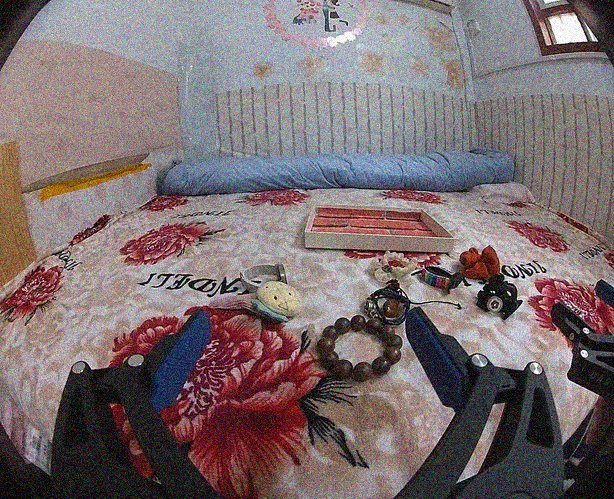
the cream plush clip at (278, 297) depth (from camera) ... 0.282 metres
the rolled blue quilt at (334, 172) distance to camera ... 1.051 metres
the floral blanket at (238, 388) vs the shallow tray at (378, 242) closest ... the floral blanket
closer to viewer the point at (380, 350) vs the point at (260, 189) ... the point at (380, 350)
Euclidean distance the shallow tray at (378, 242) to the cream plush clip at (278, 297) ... 0.263 metres
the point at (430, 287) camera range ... 0.348 metres
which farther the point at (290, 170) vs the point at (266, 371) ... the point at (290, 170)
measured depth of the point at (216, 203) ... 0.936 metres
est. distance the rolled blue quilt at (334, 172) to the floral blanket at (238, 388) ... 1.000 metres
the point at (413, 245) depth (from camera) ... 0.459 metres
